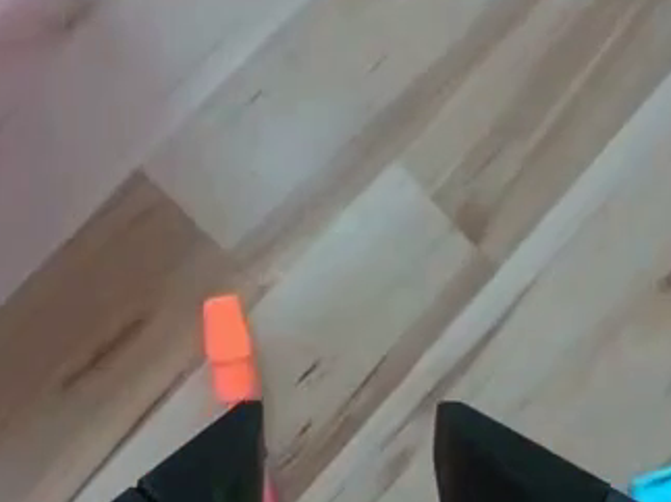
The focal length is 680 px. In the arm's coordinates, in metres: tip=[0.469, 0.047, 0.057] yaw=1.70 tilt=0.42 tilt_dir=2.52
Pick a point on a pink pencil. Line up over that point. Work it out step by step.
Pink pencil: pixel (227, 343)
Where the gripper would land: (265, 382)
Error right in the picture ≈ -0.010 m
Error up in the picture ≈ 0.010 m
Picture right, in the arm's axes = (cos(yaw), sin(yaw)) = (cos(1.70), sin(1.70)) = (-0.129, 0.992)
Picture up, in the arm's axes = (-sin(yaw), cos(yaw)) = (-0.992, -0.129)
Move = error right × picture right + error up × picture up = -0.010 × (-0.129, 0.992) + 0.010 × (-0.992, -0.129) = (-0.009, -0.011) m
Target = tip + move = (0.469, 0.047) + (-0.009, -0.011) = (0.460, 0.036) m
Distance to move = √((-0.009)² + (-0.011)²) = 0.014 m
Already lined up (within 0.02 m)? 0.014 < 0.02, so yes
